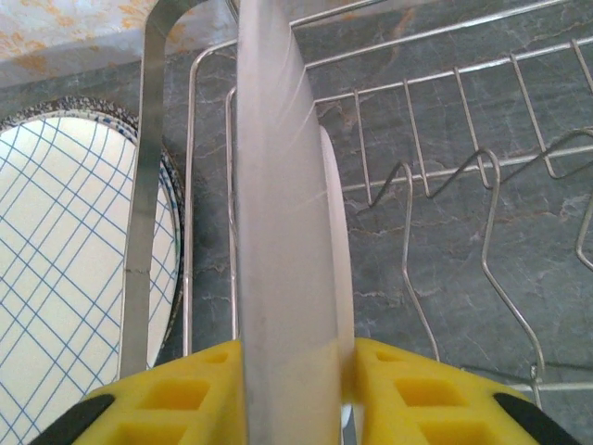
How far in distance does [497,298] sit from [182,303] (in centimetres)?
18.8

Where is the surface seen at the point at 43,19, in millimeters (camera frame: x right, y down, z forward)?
(-201, -155, 280)

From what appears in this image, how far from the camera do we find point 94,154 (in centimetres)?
26.6

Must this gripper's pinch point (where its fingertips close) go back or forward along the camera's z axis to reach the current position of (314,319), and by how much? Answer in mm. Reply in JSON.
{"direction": "back", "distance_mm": 32}

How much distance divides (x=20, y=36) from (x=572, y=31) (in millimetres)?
407

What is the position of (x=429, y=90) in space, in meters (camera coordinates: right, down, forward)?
(0.085, -0.085, 0.237)

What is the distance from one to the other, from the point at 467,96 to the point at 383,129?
0.06m

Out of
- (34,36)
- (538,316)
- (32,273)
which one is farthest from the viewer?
(34,36)

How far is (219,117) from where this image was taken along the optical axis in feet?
0.91

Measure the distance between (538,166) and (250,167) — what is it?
0.696 feet

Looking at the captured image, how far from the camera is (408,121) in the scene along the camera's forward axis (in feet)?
0.77

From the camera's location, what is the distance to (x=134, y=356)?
5.52 inches

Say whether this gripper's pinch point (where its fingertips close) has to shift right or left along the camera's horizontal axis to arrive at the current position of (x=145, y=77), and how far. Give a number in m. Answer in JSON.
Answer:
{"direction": "left", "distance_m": 0.067}

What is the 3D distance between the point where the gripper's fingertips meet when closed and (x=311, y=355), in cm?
3.6

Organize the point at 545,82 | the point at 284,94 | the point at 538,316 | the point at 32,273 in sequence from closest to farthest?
the point at 284,94 → the point at 538,316 → the point at 545,82 → the point at 32,273

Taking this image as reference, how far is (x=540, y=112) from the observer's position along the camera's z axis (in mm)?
215

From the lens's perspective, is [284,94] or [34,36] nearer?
[284,94]

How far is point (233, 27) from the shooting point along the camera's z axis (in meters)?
0.28

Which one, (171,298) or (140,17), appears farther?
(140,17)

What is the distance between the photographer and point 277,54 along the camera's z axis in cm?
6.1

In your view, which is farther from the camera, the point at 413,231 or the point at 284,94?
the point at 413,231

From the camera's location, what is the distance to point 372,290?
215 mm

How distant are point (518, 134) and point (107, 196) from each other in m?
0.27

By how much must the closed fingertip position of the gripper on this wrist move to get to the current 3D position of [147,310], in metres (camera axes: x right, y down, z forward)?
(-0.063, 0.002, 0.055)

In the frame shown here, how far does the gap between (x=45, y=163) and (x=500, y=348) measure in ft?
1.10

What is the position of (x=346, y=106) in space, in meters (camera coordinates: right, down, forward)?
(0.032, -0.078, 0.251)

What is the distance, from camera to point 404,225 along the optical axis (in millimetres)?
220
